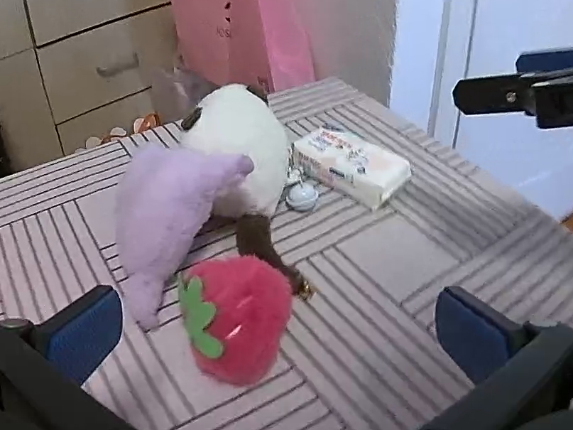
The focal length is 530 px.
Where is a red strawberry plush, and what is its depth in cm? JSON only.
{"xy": [239, 317], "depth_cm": 23.7}
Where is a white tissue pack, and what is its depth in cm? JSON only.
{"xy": [351, 164], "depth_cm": 36.1}
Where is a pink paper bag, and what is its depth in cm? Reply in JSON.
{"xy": [239, 13], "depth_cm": 81.1}
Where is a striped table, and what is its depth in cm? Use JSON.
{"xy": [409, 241], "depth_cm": 32.9}
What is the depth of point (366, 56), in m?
0.723
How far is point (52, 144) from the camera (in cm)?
112.5
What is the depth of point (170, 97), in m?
1.175
